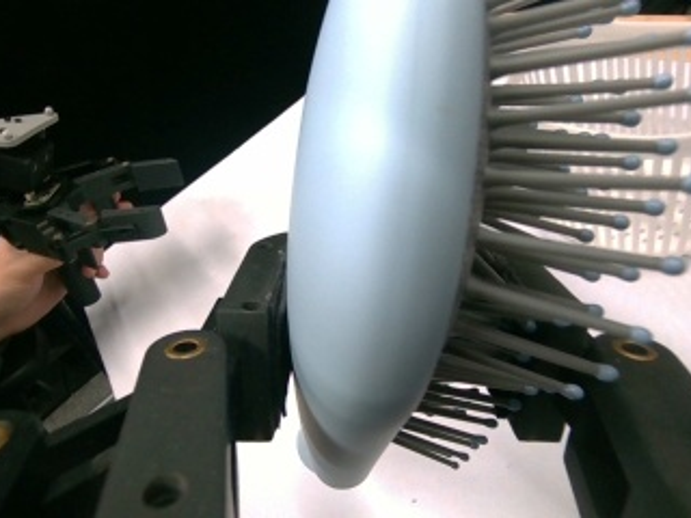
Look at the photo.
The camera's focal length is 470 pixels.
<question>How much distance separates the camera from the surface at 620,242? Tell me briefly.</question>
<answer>In camera coordinates, the surface at 620,242 has a depth of 0.258 m.</answer>
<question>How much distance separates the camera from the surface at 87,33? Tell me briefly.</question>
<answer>In camera coordinates, the surface at 87,33 has a depth of 0.850 m.</answer>
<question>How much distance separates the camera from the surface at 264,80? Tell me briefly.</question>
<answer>In camera coordinates, the surface at 264,80 has a depth of 1.082 m.</answer>
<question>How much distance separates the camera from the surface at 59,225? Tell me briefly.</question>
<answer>In camera coordinates, the surface at 59,225 has a depth of 0.332 m.</answer>
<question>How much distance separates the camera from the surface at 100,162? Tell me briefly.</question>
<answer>In camera coordinates, the surface at 100,162 has a depth of 0.399 m.</answer>
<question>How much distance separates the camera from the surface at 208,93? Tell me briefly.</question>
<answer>In camera coordinates, the surface at 208,93 has a depth of 1.026 m.</answer>
